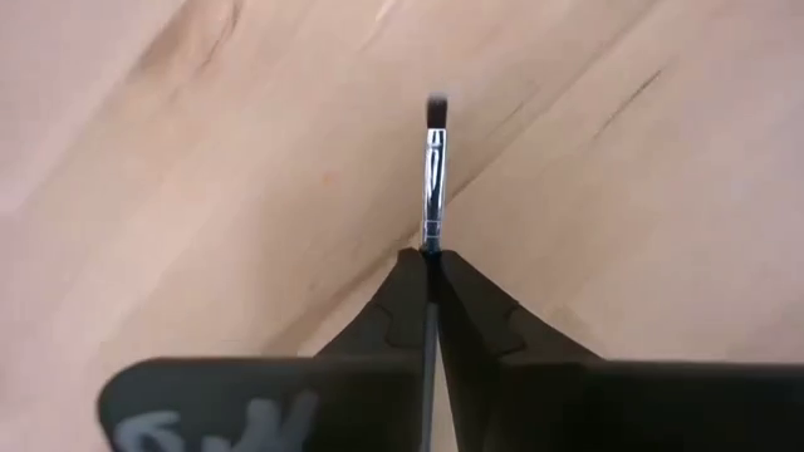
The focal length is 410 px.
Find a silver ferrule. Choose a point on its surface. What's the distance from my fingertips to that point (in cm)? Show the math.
Where the fingertips would meet: pixel (438, 297), depth ≈ 10.9 cm
Silver ferrule: pixel (436, 133), depth ≈ 10.6 cm
Forward = object depth - fingertip depth = 10.6 - 10.9 = -0.3 cm
Right of the fingertips ≈ -0.1 cm
Down from the fingertips ≈ -4.3 cm
Straight-line distance = √(forward² + right² + down²) = √((-0.3)² + (-0.1)² + (-4.3)²) = 4.3 cm
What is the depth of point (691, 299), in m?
0.119
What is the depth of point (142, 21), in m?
0.110
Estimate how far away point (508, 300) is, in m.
0.077
